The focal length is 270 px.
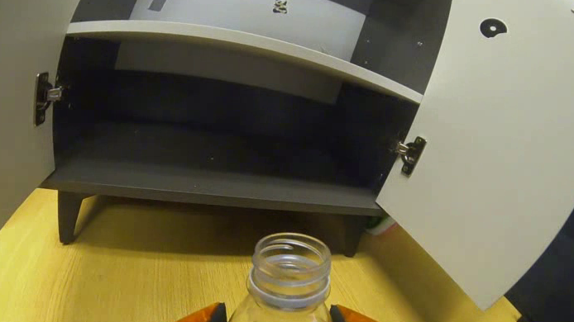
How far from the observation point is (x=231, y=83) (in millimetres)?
479

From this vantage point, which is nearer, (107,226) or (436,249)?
(436,249)

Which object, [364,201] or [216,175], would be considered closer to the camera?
[216,175]

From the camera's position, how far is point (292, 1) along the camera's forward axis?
44.9 centimetres

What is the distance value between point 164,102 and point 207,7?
0.232 metres

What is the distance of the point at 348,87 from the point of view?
1.698ft

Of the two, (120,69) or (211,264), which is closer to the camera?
(211,264)

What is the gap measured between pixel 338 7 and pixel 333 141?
13.58 inches

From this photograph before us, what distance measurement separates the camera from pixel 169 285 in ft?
0.844

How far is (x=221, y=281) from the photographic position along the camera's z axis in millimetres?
287

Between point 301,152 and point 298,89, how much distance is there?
15.3 centimetres

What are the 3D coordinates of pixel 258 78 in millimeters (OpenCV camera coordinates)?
(-53, -185, 490)

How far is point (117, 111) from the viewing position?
429 millimetres

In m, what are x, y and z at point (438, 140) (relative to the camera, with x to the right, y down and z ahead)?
(0.182, -0.034, 0.282)

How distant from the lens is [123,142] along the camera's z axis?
331 mm

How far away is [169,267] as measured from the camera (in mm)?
283

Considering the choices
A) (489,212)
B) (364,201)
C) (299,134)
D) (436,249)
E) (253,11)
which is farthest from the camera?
(299,134)

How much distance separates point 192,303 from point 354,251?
0.274 meters

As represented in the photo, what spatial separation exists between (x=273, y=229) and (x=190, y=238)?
0.453 feet

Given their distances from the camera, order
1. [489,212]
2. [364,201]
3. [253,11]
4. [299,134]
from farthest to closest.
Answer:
[299,134], [253,11], [364,201], [489,212]

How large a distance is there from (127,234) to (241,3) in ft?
1.641

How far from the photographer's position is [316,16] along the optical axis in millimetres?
473

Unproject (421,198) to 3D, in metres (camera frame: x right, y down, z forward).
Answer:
(0.163, 0.046, 0.288)
